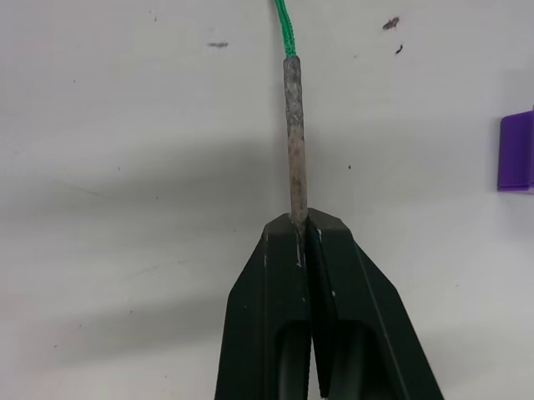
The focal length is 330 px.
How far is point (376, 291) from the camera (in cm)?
6.5
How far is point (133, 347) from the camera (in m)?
0.095
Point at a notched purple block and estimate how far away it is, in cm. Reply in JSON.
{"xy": [516, 152], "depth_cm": 11.8}
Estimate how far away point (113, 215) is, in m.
0.095
